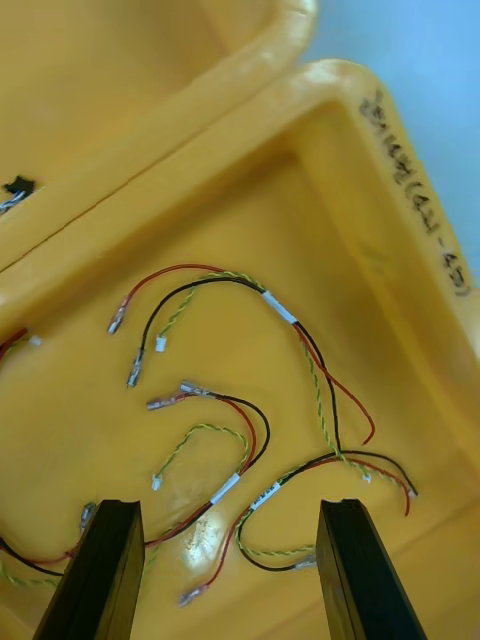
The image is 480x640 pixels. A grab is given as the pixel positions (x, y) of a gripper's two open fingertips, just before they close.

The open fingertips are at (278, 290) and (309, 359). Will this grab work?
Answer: No

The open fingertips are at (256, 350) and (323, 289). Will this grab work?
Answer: Yes

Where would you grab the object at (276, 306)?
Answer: [[262, 360], [344, 312]]

